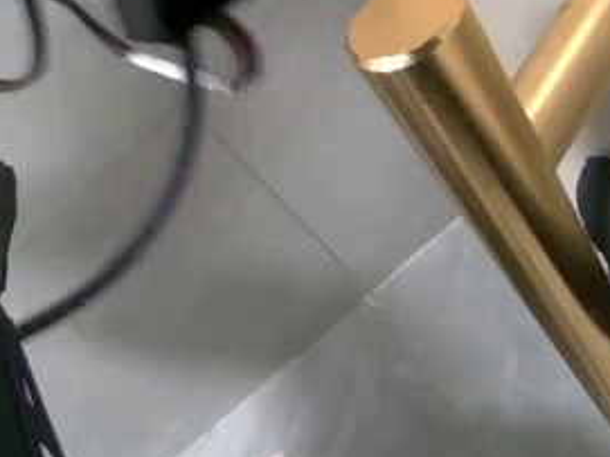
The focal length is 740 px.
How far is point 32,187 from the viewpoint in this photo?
64.0 centimetres

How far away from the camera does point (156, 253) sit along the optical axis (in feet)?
2.44

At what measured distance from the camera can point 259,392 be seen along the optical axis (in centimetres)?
93.2

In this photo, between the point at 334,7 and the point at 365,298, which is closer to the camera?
the point at 334,7

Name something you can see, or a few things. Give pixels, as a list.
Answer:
- gold handle [518, 185]

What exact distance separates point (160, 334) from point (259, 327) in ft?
0.40

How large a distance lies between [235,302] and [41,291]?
0.22 meters

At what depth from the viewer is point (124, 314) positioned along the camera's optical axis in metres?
0.78

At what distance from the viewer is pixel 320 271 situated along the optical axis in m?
0.85

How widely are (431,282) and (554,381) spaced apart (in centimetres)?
17.8

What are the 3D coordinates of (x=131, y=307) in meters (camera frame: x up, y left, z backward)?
(-0.083, 0.186, -0.780)

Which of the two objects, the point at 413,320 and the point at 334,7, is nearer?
the point at 334,7

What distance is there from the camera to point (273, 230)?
2.570 ft

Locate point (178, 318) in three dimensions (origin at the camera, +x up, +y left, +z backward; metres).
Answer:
(-0.099, 0.141, -0.817)

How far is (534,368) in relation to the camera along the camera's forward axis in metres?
0.76

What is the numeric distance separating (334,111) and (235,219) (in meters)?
0.15

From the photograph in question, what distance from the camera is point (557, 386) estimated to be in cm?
74.2
